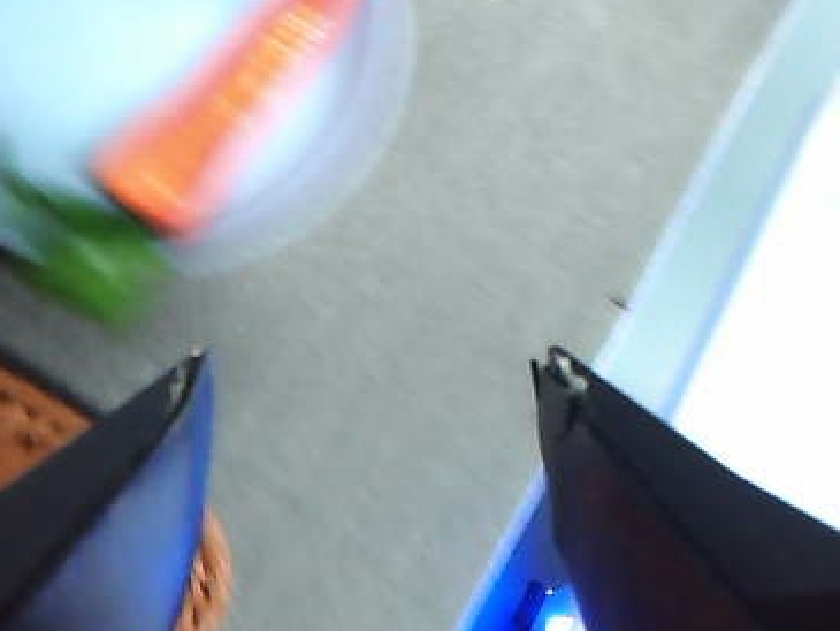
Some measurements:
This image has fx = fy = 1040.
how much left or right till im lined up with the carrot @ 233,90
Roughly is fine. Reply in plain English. To line the gripper up with the carrot @ 233,90, it needs to move 58 mm left.
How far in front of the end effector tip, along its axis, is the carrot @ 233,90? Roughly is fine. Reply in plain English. Only counting the approach direction, the carrot @ 233,90 is forward of the fingertip plane by 286 mm.
